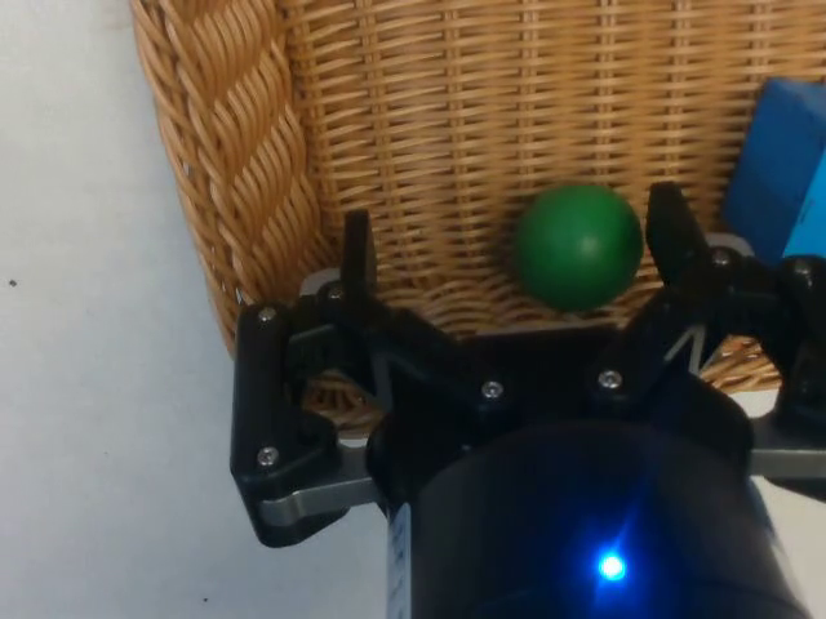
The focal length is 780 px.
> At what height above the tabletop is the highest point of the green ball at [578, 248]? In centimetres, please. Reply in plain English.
Its top is 5.3 centimeters up.
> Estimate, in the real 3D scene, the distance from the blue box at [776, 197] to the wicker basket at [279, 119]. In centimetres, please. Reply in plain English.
About 15.8 centimeters apart.
